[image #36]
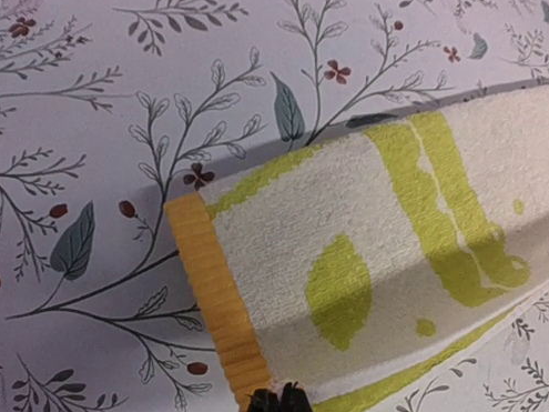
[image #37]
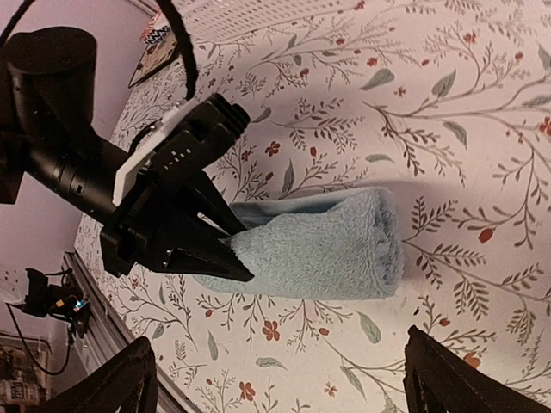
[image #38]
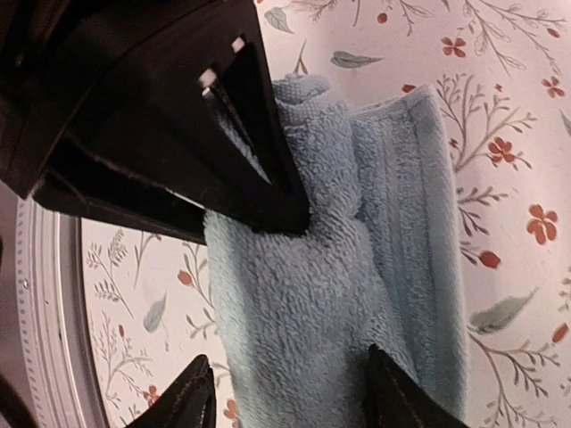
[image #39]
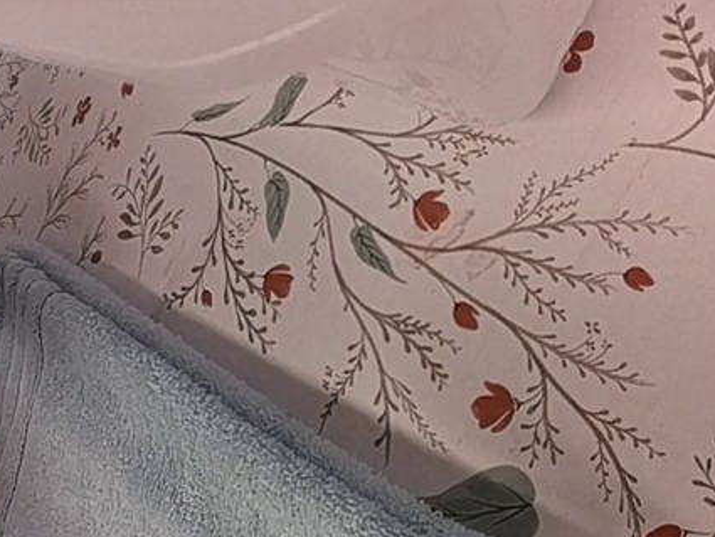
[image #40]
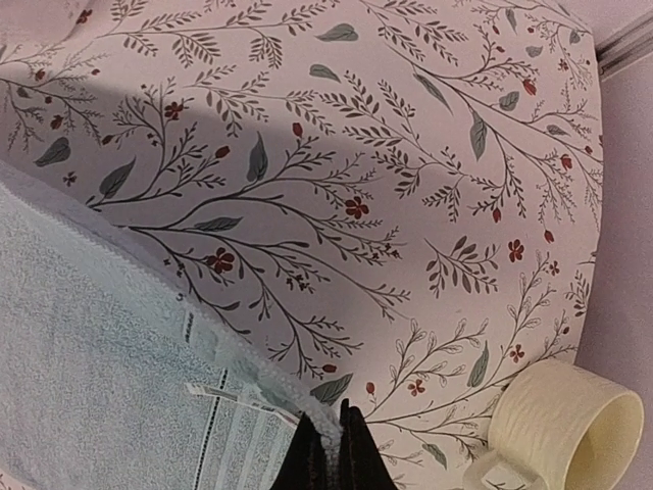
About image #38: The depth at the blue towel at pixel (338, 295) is 87 millimeters.
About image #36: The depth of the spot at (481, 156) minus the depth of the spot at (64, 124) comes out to 31 millimeters.
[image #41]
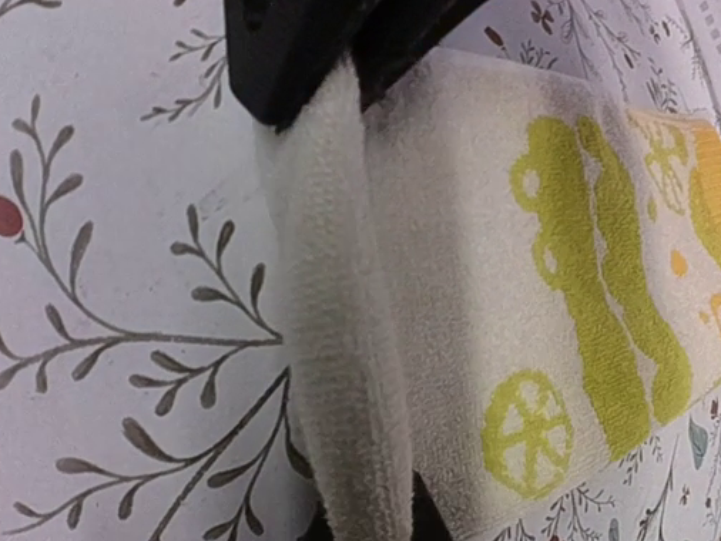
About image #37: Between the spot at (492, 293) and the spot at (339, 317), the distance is 106 millimeters.
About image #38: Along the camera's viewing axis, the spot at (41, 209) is 238 millimeters out.
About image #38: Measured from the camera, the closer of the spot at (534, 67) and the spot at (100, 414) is the spot at (534, 67).
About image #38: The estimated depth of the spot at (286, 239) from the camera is 89 millimeters.
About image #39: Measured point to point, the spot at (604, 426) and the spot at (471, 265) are 53 millimeters apart.
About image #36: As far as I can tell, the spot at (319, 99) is 175 millimeters from the camera.
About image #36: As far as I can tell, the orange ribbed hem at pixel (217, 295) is 133 millimeters from the camera.
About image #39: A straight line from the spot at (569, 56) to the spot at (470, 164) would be 42 millimeters long.
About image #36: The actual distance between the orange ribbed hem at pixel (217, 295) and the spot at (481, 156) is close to 151 millimeters.
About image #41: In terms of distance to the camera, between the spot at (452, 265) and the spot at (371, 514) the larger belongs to the spot at (452, 265).
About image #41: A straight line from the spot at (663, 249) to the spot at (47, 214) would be 182 millimeters long.
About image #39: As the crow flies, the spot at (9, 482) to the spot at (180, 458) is 122 millimeters.
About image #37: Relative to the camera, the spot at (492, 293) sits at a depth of 139 millimeters.
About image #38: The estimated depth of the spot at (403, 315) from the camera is 103 millimeters.
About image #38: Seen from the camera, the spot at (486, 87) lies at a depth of 112 millimeters.
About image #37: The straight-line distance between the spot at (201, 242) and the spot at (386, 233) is 114 millimeters.
